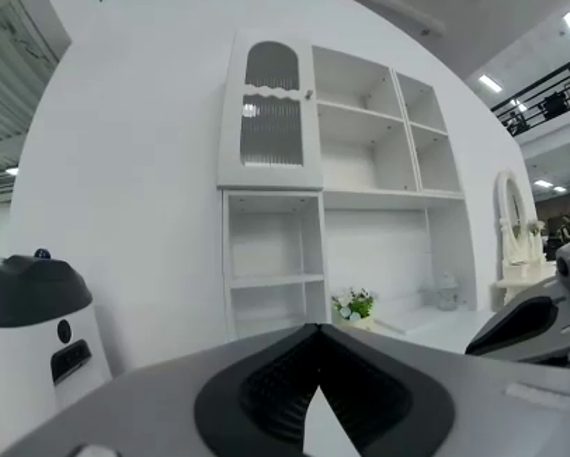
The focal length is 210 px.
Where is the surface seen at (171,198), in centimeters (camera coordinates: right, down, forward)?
(-41.6, -10.7, 74.7)

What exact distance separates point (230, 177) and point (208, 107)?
0.498m

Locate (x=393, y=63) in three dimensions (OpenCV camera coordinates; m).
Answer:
(0.690, -1.112, 1.085)

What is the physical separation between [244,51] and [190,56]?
440mm

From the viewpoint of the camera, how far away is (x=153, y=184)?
2.431 feet

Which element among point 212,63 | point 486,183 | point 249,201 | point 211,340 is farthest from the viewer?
point 486,183

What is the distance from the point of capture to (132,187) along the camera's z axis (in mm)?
726

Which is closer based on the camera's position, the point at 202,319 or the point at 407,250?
the point at 202,319

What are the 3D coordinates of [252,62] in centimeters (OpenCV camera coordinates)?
(-12.5, -54.7, 60.3)

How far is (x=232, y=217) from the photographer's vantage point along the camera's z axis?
2.520 ft

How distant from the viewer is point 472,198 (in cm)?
106.1

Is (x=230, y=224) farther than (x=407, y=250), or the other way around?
(x=407, y=250)

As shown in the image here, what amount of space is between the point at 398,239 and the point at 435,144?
50.9cm

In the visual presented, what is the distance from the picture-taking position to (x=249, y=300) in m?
0.746

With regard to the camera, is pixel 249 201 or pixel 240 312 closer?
pixel 249 201

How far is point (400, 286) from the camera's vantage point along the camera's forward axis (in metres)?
0.865

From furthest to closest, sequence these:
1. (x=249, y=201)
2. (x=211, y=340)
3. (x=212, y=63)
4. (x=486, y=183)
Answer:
(x=486, y=183), (x=212, y=63), (x=211, y=340), (x=249, y=201)

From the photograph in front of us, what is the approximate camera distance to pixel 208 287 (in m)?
0.731

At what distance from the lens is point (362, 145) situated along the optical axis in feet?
2.979

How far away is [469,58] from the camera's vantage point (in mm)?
2790

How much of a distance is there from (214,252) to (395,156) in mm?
800

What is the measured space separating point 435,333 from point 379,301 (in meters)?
0.292

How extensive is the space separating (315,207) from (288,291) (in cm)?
34.4
